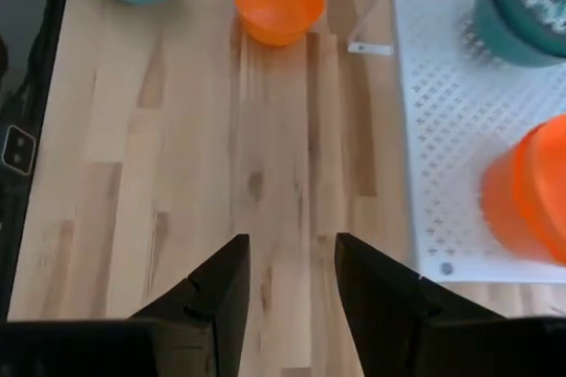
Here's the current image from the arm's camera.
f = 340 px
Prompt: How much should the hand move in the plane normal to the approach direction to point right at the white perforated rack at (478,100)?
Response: 18.7 centimeters right / 2.3 centimeters up.

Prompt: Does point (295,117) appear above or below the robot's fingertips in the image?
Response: Above.

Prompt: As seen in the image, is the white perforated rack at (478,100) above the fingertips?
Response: Yes.

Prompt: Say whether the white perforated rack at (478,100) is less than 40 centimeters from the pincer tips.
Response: Yes.

